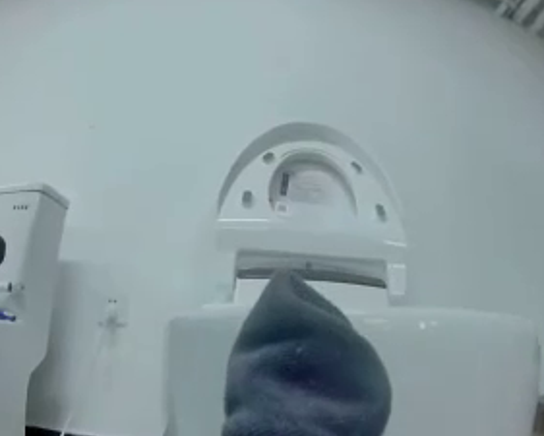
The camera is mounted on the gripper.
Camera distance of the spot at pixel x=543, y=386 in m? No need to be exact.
0.66m.
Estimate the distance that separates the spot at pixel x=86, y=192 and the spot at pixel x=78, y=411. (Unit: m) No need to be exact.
0.64m.
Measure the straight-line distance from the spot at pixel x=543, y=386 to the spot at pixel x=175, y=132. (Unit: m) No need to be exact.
1.52m.
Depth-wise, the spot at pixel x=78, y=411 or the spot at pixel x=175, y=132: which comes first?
The spot at pixel x=78, y=411.
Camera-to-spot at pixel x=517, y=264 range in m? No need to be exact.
0.84m.
